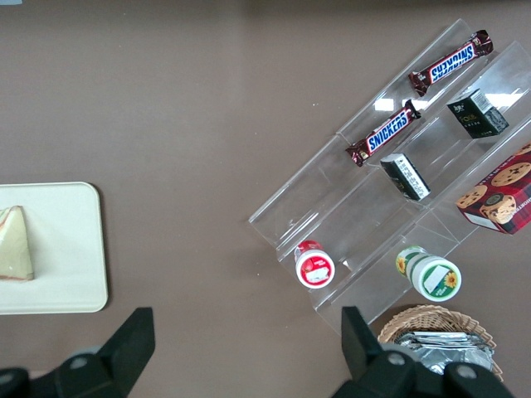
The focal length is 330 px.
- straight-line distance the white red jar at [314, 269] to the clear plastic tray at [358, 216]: 9 inches.
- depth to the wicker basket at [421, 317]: 25 inches.
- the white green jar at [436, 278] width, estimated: 2 inches.
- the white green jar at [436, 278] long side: 3 inches.
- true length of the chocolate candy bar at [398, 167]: 3 inches.
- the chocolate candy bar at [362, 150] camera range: 21 inches.
